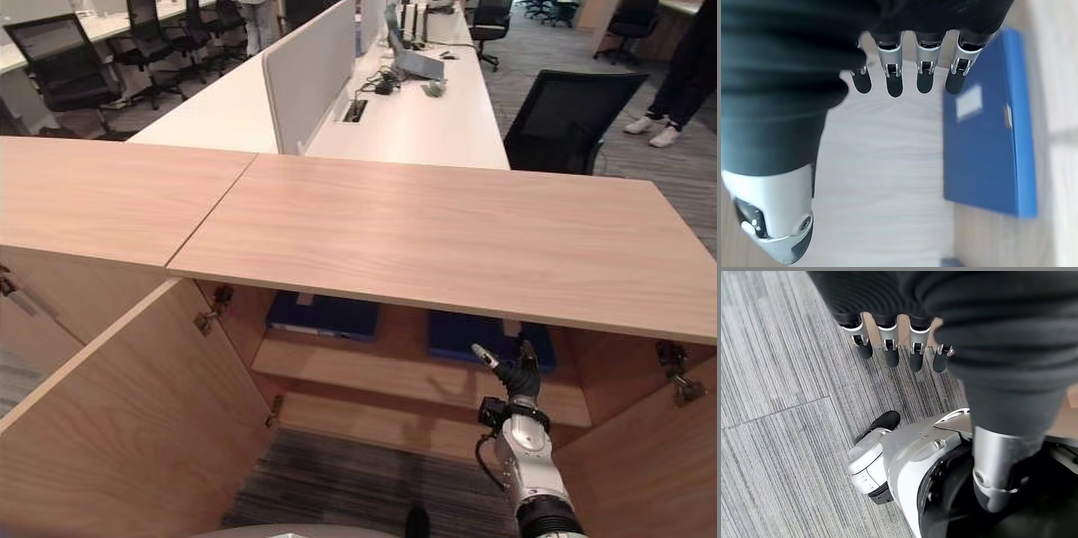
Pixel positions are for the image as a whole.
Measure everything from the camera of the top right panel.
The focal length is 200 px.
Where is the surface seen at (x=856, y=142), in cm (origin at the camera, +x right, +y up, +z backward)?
(-10.4, -2.2, -48.4)

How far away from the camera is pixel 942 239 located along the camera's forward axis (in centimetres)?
52.0

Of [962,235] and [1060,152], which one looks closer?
[1060,152]

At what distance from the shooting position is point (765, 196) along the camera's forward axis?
61 mm

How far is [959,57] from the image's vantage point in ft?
0.468

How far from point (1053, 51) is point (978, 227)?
0.358 metres

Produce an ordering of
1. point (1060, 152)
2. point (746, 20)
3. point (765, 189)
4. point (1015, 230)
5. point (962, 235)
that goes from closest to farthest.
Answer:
1. point (746, 20)
2. point (765, 189)
3. point (1060, 152)
4. point (1015, 230)
5. point (962, 235)

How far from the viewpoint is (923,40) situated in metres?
0.123

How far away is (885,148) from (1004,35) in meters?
0.329

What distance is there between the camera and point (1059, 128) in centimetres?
32.5

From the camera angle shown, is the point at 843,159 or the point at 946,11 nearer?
the point at 946,11

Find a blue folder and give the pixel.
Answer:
(991,128)

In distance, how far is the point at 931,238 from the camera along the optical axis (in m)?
0.512

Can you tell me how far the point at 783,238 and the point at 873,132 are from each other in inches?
16.87

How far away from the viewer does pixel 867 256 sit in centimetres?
45.1

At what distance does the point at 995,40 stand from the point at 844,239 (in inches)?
19.71

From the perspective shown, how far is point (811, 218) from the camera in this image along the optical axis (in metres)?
0.089

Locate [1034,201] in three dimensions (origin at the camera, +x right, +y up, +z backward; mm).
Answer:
(214, -108, -342)
